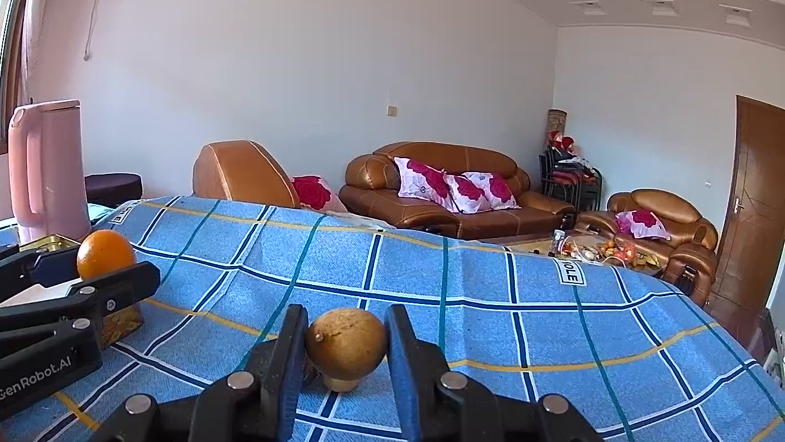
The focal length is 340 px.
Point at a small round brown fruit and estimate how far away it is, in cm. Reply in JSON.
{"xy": [348, 345], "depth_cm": 10.2}
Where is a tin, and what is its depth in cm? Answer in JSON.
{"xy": [121, 322], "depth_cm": 25.1}
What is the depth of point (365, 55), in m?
2.65
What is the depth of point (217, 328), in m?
0.29
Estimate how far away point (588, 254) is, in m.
1.45
